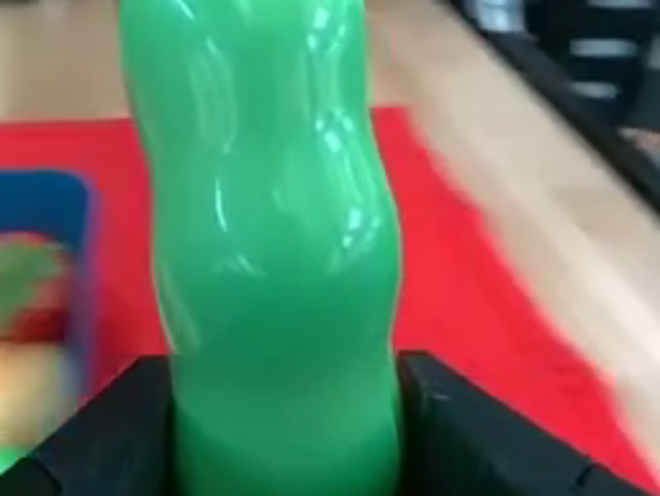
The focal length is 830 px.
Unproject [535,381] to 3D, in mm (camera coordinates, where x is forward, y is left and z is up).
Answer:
(346, -80, -53)

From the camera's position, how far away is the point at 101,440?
0.076 meters

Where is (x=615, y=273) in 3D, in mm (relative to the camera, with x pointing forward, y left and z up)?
(414, -131, -12)

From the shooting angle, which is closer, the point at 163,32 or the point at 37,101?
the point at 163,32

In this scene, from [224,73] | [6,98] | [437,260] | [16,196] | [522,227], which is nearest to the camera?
[224,73]

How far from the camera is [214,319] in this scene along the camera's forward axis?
0.276 feet

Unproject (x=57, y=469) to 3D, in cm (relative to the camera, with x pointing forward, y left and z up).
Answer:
(7.0, 2.4, -1.9)

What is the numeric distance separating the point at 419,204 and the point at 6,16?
0.334 meters

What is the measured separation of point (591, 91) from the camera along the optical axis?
2.625 feet

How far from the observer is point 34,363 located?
0.263 m

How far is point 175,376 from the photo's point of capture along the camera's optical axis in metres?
0.090

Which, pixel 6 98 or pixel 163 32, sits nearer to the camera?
pixel 163 32

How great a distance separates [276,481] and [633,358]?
309 mm

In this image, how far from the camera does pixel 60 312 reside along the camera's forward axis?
0.270 metres

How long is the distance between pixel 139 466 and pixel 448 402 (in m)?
0.034

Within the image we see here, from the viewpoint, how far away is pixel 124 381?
0.092 metres

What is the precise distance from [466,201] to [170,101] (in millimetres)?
367

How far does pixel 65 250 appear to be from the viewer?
28.3 centimetres

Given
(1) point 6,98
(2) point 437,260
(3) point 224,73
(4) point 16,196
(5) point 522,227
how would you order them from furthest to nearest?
1. (1) point 6,98
2. (5) point 522,227
3. (2) point 437,260
4. (4) point 16,196
5. (3) point 224,73

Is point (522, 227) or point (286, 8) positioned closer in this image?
point (286, 8)

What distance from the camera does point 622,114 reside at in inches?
32.32

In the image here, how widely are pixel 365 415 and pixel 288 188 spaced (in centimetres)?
2.6

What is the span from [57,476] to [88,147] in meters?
0.394
